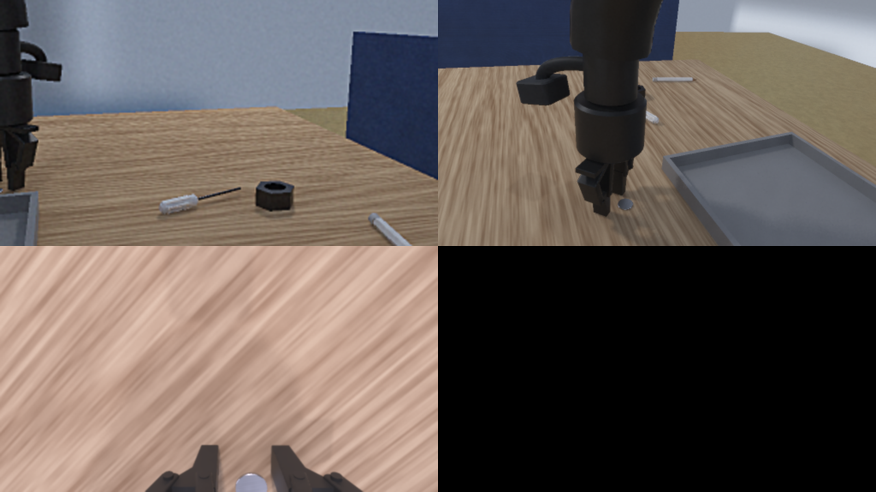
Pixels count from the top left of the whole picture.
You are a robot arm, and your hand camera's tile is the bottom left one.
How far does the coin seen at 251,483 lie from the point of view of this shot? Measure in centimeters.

12.8

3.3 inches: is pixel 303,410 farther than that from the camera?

yep

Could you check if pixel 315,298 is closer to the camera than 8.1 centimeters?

nope

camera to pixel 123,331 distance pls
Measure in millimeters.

118

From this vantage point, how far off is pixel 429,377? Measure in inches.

4.6

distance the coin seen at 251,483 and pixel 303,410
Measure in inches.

2.0

